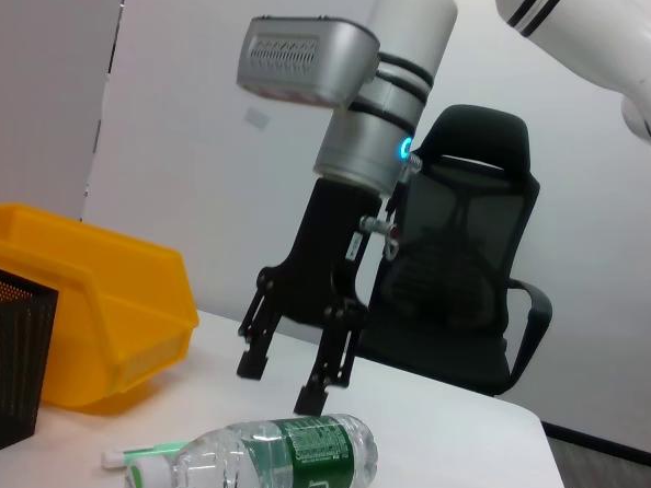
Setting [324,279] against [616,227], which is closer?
[324,279]

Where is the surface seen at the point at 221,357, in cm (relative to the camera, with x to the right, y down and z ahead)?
(-11.2, 12.3, 72.3)

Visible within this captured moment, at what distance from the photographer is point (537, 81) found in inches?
100.30

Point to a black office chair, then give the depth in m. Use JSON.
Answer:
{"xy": [460, 286], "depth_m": 2.302}

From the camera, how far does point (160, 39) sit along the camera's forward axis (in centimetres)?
84.2

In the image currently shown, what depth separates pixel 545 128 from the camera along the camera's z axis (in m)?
2.580

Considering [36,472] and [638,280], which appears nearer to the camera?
[36,472]

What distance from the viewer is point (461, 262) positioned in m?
2.303

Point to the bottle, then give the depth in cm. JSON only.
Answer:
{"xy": [264, 461], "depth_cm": 42.3}

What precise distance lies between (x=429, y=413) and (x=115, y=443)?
33.9cm

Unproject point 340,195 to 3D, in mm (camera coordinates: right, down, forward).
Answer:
(10, -35, 471)

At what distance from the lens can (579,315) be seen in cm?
270.2

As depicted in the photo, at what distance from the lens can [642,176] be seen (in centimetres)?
257.6

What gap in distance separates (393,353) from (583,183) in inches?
45.81

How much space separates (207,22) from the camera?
834mm

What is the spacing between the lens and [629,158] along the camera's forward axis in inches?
101.14

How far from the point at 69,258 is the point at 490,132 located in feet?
6.209

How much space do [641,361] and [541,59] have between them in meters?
1.266

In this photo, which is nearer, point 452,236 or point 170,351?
point 170,351
